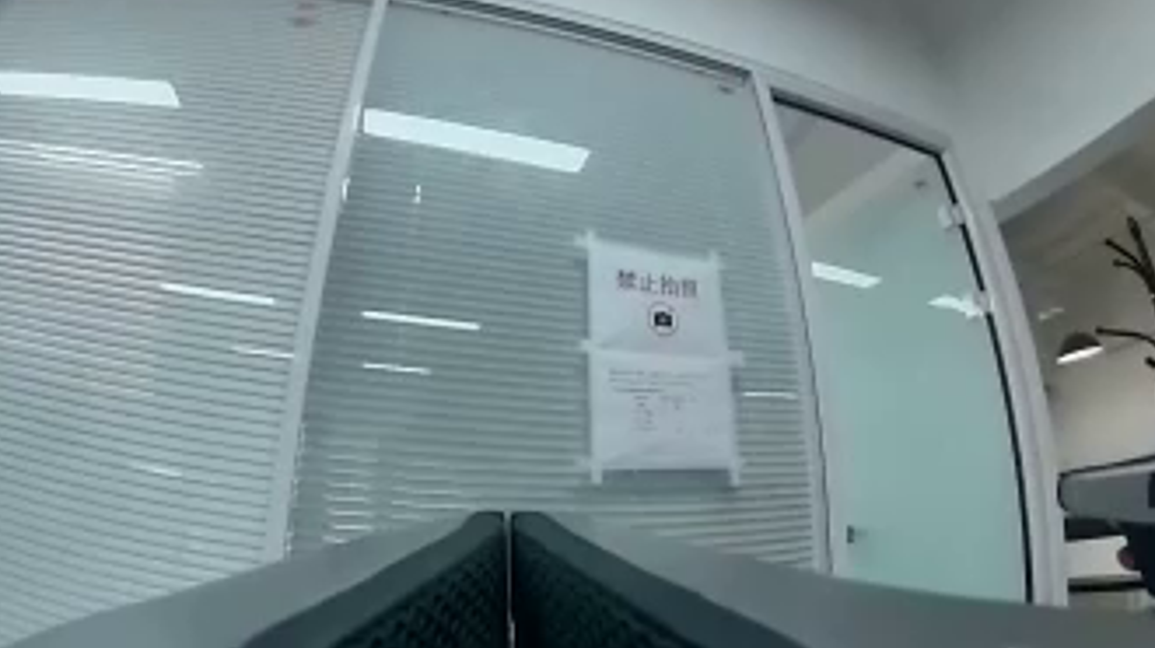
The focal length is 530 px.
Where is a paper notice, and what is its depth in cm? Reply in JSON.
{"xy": [659, 373], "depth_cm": 100.6}
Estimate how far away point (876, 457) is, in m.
1.161
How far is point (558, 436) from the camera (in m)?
0.921
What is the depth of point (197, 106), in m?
1.002
